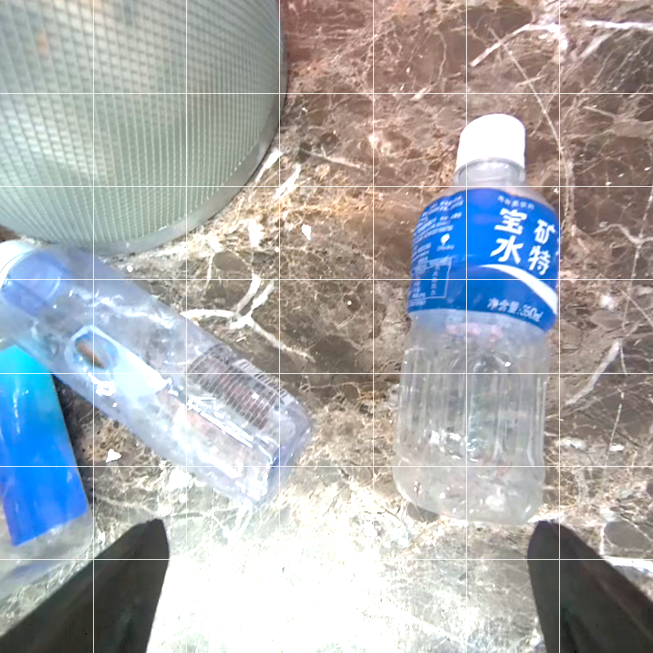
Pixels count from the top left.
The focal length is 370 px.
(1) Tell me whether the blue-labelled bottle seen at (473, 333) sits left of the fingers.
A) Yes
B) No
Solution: B) No
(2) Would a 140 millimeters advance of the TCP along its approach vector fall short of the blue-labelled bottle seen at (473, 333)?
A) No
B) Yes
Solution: A) No
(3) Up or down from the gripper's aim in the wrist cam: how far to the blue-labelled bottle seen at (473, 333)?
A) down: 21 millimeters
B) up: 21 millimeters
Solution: B) up: 21 millimeters
